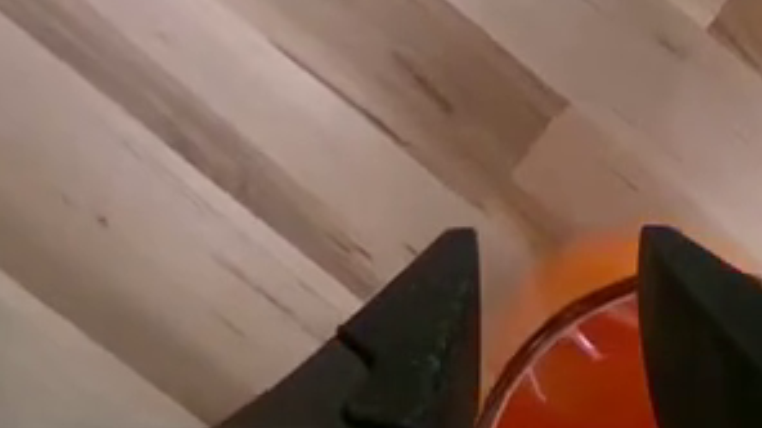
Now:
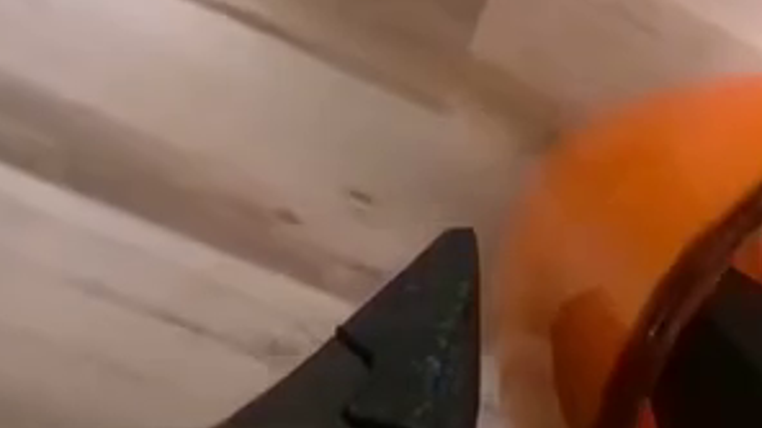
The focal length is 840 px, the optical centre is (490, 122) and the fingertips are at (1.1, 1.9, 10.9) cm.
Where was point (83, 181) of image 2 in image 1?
[246, 198]
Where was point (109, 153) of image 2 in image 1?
[265, 183]
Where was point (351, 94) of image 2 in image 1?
[425, 183]
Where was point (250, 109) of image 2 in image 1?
[359, 177]
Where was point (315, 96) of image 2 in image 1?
[402, 179]
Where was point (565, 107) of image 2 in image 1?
[566, 227]
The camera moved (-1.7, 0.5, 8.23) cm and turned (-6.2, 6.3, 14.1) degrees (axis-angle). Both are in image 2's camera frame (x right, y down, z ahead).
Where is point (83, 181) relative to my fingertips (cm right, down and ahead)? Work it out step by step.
Match in image 1: (246, 198)
Lens distortion: small
With the camera's turn undone = (246, 198) rotated by (6.2, -6.3, -14.1) degrees = (161, 179)
Shift in x = 161 − 83 = 78 px
Pixels from centre = 161 − 490 = -329 px
Depth = (focal length × move right − pixels from centre × move ahead) / shift = (840 × (-1.7) − (-329) × 8.23) / 78 = (-1428 − (-2707.67)) / 78 = 1279.67 / 78 = 16.4 cm
Right of the camera = (x − centre x) × depth / focal length = (83 − 490) × 16.4 / 840 = -7.9 cm
Down from the camera = (y − centre y) × depth / focal length = (181 − 122) × 16.4 / 840 = 1.2 cm
Offset = (right, down, depth) − fingertips = (-7.9, 1.2, 16.4) − (1.1, 1.9, 10.9) = (-9.0, -0.7, 5.5) cm
Between the fingers? no
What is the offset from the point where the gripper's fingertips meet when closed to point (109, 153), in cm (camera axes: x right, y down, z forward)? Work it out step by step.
Match in image 1: (265, 183)
Lens distortion: small
With the camera's turn undone = (265, 183) rotated by (6.2, -6.3, -14.1) degrees = (176, 159)
Shift in x = 176 − 109 = 67 px
Pixels from centre = 176 − 490 = -314 px
Depth = (focal length × move right − pixels from centre × move ahead) / shift = (840 × (-1.7) − (-314) × 8.23) / 67 = (-1428 − (-2584.22)) / 67 = 1156.22 / 67 = 17.3 cm
Right of the camera = (x − centre x) × depth / focal length = (109 − 490) × 17.3 / 840 = -7.8 cm
Down from the camera = (y − centre y) × depth / focal length = (153 − 122) × 17.3 / 840 = 0.6 cm
Offset = (right, down, depth) − fingertips = (-7.8, 0.6, 17.3) − (1.1, 1.9, 10.9) = (-8.9, -1.3, 6.4) cm
Between the fingers? no
